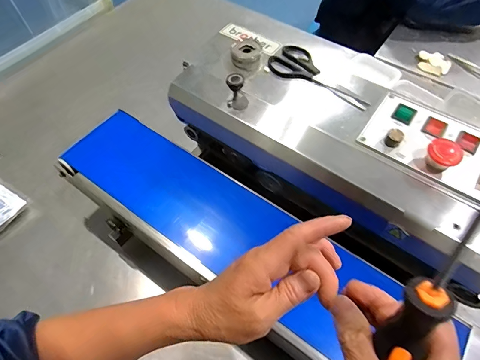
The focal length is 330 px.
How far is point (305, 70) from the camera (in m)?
0.49
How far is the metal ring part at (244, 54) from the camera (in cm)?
50.9
